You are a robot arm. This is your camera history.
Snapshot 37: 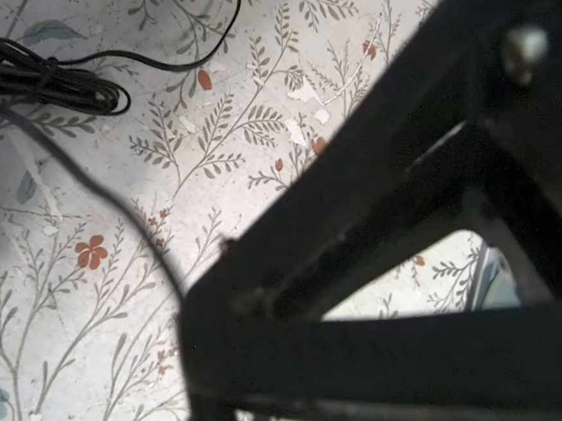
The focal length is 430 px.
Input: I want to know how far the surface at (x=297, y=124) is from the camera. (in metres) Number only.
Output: 0.259
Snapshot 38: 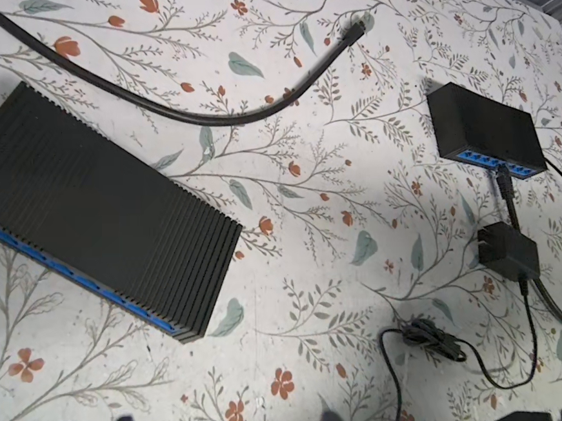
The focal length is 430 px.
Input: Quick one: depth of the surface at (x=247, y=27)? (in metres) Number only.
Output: 0.346
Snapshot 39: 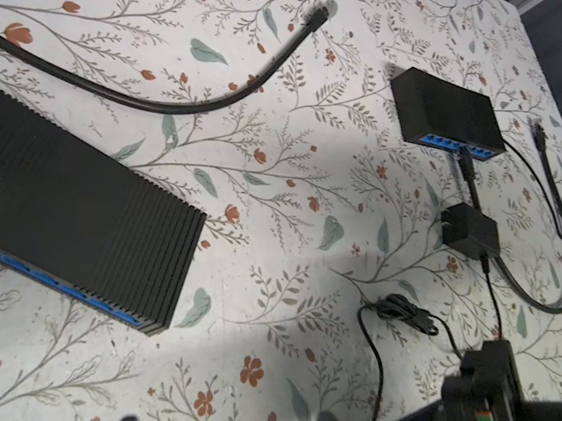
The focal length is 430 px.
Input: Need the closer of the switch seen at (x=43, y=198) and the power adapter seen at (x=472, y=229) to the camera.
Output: switch
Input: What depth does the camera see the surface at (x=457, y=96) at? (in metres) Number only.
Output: 0.487
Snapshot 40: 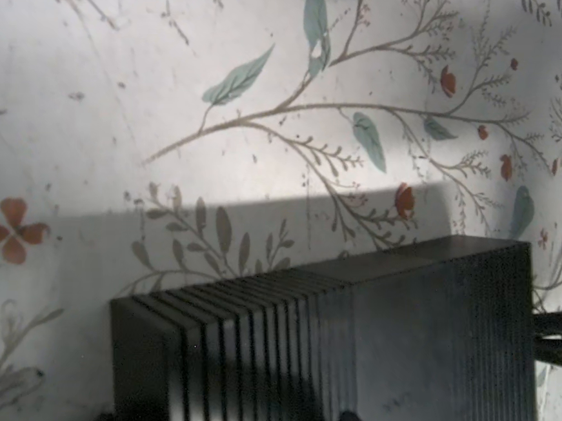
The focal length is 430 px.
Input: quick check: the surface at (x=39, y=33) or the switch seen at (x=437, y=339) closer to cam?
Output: surface at (x=39, y=33)
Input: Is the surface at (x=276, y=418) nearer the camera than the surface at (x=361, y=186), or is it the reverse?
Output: surface at (x=276, y=418)
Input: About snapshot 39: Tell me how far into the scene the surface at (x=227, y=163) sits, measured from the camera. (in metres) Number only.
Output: 0.303
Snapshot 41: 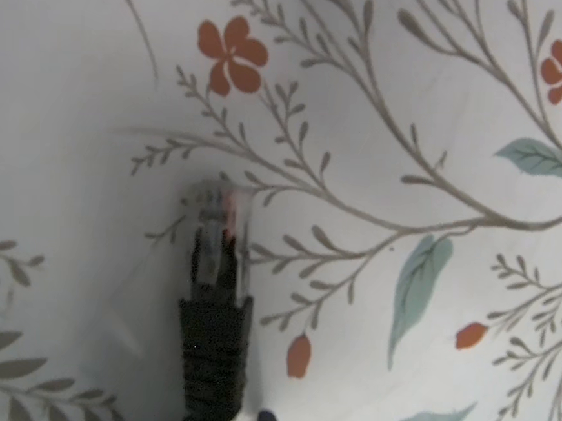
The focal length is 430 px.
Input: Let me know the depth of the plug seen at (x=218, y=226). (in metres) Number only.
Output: 0.089
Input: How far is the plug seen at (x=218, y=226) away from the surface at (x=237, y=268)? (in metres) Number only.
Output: 0.009
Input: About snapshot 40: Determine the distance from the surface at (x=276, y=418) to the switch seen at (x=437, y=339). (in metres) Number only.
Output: 0.057
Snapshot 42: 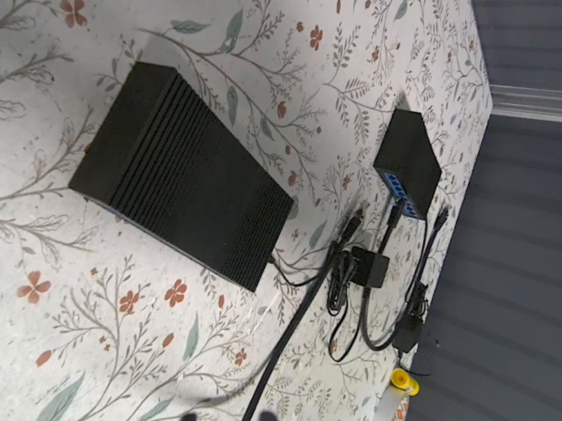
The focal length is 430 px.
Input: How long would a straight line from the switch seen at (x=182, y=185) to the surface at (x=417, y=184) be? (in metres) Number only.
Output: 0.363
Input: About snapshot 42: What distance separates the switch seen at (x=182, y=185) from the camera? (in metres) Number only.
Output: 0.214
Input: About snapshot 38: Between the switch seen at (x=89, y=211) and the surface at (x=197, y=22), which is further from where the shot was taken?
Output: surface at (x=197, y=22)
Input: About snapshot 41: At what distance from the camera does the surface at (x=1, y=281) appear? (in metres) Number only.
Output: 0.076
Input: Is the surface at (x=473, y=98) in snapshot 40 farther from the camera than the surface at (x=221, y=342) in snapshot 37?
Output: Yes.
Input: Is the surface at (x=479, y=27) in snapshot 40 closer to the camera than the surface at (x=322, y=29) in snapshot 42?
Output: Yes.
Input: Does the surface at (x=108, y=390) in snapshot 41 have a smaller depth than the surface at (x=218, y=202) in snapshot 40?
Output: Yes.
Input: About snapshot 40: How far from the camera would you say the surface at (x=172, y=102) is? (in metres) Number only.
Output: 0.105
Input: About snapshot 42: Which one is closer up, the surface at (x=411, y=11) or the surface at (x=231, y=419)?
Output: surface at (x=231, y=419)
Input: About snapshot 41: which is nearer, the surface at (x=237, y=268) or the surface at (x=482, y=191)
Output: surface at (x=237, y=268)
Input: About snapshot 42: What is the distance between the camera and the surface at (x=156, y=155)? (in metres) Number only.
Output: 0.192
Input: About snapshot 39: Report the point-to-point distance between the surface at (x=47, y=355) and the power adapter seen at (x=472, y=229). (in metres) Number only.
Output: 0.363
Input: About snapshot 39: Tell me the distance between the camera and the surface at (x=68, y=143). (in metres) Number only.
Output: 0.209
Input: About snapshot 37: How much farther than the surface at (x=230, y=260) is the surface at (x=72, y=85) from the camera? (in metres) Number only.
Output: 0.115
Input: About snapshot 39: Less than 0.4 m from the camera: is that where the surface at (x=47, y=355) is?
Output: Yes.
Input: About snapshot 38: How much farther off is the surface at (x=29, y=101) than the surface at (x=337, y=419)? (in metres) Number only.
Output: 0.105
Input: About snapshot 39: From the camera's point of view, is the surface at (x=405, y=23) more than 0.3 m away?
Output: Yes.
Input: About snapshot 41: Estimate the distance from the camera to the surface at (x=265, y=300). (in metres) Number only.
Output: 0.100
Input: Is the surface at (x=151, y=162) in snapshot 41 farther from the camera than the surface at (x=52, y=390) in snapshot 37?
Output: No.
